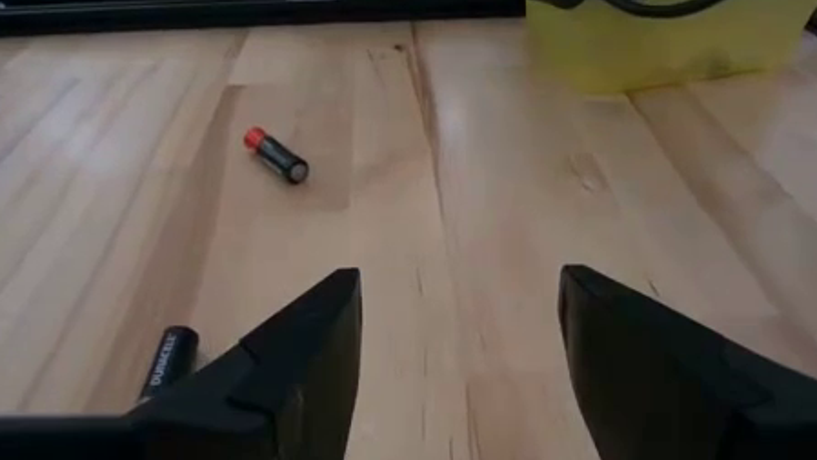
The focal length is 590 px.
Would cropping away the right half of the photo leave the yellow tray near 614,51 in it? Return JSON.
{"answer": "no"}
From the point of view of a person staring straight into this camera, is the yellow tray near 614,51 toward their left or right? Return JSON.
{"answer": "left"}
